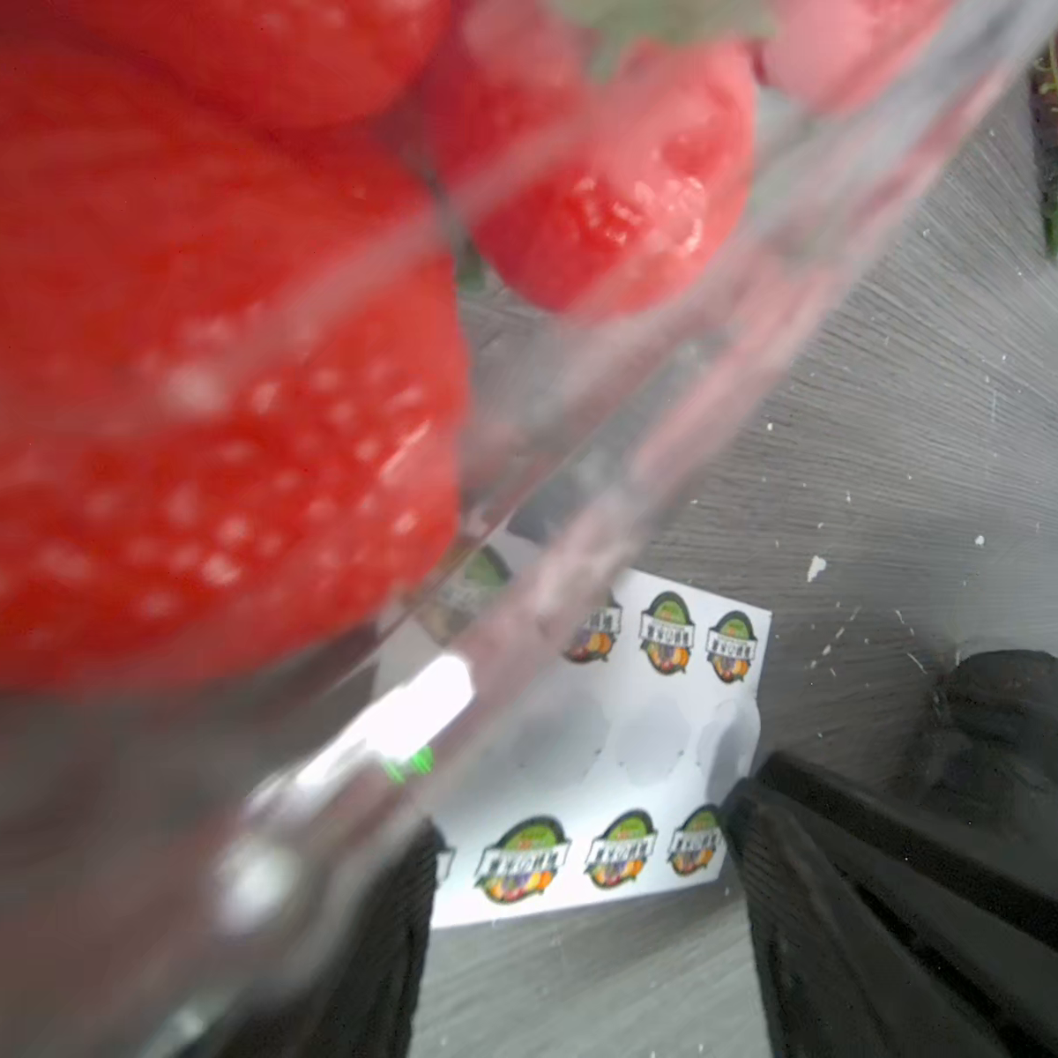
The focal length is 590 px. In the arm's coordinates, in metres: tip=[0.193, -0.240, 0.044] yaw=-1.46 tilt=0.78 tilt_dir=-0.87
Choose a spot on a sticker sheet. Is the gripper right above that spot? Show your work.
Sticker sheet: pixel (584, 817)
Spot straight below the gripper: (485, 771)
Offset right in the picture: about 0.026 m
Offset up in the picture: about -0.018 m
Picture right, in the arm's axes = (cos(yaw), sin(yaw)) = (cos(-1.46), sin(-1.46)) = (0.111, -0.994)
Picture up, in the arm's axes = (-sin(yaw), cos(yaw)) = (0.994, 0.111)
Move = offset right * picture right + offset up * picture up = 0.026 * (0.111, -0.994) + (-0.018) * (0.994, 0.111) = (-0.015, -0.028) m
Goal = tip + move = (0.193, -0.240) + (-0.015, -0.028) = (0.178, -0.268) m
Length of the move = sqrt((-0.015)^2 + (-0.028)^2) = 0.032 m
Lined up (within 0.02 m)? 0.032 >= 0.02, so no
